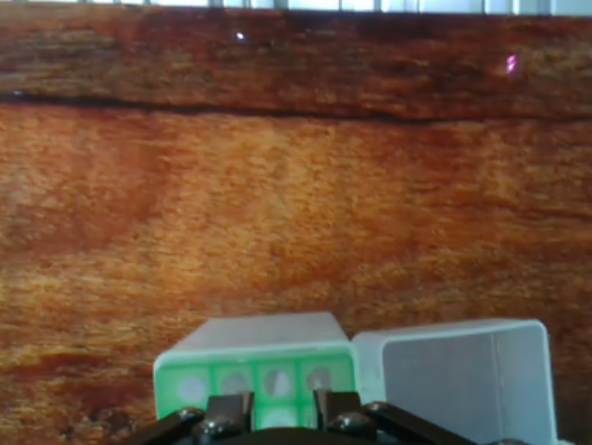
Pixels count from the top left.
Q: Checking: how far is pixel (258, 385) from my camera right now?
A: 29.3 centimetres
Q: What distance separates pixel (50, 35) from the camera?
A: 42.9 centimetres
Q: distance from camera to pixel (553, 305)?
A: 42.6 centimetres
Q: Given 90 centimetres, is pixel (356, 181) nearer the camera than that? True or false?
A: true
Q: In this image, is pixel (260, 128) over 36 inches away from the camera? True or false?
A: false
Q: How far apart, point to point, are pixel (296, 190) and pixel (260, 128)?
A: 4.4 centimetres
